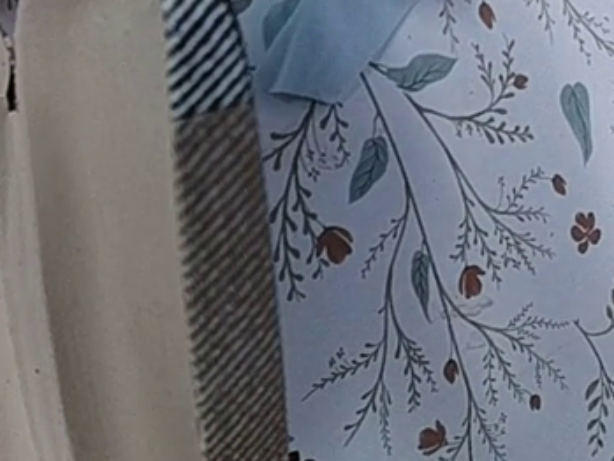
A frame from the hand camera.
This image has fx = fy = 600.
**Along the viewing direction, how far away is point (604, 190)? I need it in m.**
About 0.23 meters from the camera.

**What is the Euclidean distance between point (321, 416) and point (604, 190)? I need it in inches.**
It's about 6 inches.

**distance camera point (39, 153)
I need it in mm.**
Looks like 103 millimeters.

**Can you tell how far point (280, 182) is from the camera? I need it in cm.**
Maybe 18 centimeters.

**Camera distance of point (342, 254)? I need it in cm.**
Around 18 centimeters.

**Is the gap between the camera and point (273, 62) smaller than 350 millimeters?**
yes

